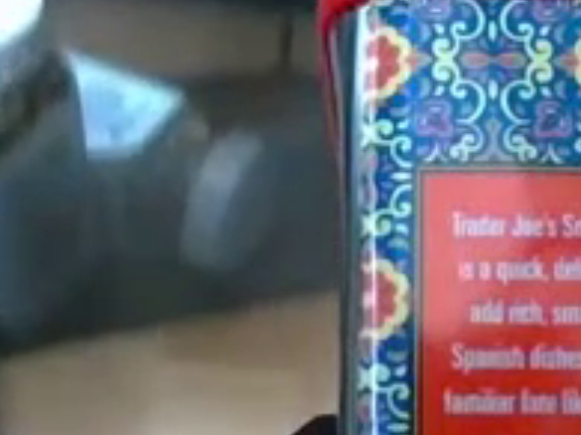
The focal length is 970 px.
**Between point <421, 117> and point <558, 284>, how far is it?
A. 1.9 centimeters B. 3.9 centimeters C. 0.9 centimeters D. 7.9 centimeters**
A

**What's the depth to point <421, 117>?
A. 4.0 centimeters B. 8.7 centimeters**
B

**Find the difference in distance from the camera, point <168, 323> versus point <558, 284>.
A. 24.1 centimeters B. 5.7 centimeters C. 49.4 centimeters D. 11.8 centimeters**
A

